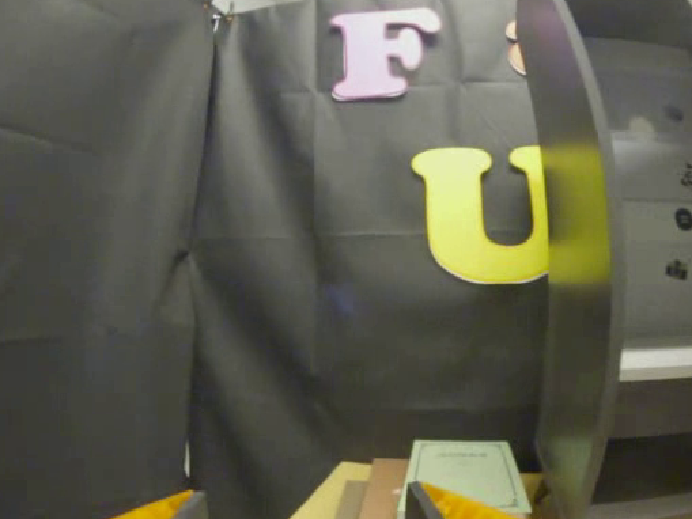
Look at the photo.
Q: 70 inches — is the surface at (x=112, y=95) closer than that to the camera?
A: Yes.
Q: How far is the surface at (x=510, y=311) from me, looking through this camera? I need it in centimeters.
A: Approx. 81.5 centimeters.
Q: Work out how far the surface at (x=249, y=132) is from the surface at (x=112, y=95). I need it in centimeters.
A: Approx. 35.8 centimeters.
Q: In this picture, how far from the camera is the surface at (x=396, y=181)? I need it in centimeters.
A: Approx. 93.2 centimeters.
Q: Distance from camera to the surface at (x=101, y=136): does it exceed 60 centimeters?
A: Yes.
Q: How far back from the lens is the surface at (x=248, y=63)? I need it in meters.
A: Approx. 1.086 meters.
